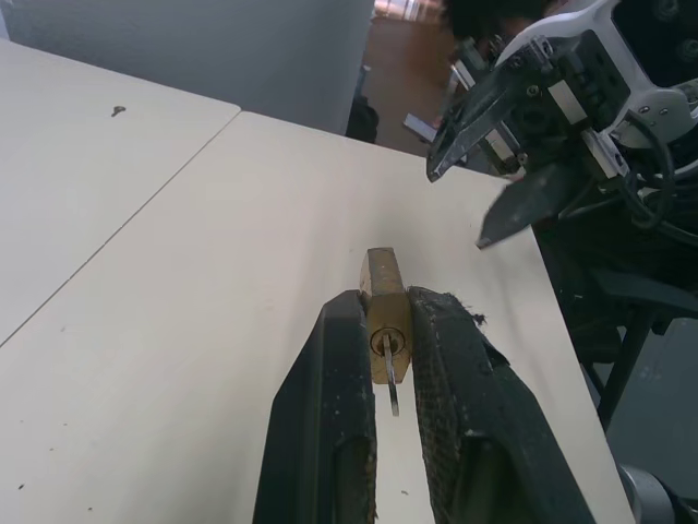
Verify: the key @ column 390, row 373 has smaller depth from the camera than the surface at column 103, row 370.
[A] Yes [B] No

[A] Yes

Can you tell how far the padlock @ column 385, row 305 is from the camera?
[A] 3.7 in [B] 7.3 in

[A] 3.7 in

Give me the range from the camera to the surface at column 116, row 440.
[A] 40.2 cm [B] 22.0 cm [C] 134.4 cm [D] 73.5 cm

[B] 22.0 cm

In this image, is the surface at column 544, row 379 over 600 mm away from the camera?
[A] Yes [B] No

[B] No

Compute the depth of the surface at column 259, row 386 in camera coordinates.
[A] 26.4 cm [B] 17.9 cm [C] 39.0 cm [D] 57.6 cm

[A] 26.4 cm

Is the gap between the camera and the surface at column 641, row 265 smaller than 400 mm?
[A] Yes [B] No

[B] No

